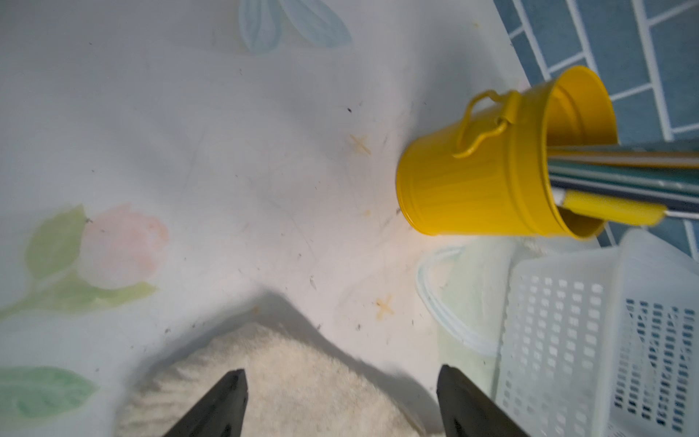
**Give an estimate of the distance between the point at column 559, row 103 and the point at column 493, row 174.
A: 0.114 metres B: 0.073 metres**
B

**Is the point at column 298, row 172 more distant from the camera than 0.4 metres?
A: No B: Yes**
A

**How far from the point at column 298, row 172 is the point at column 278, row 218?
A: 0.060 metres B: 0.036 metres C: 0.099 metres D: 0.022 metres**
B

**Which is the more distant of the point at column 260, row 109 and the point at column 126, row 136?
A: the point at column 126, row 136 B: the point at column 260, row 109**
B

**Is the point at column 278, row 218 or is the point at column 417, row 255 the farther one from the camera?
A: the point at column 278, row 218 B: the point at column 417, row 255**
B

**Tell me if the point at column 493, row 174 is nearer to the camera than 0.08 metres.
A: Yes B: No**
B

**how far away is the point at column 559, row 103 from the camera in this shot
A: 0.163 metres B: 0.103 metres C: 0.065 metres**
A

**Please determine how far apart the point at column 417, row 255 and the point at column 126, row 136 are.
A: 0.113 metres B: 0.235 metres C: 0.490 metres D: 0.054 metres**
B

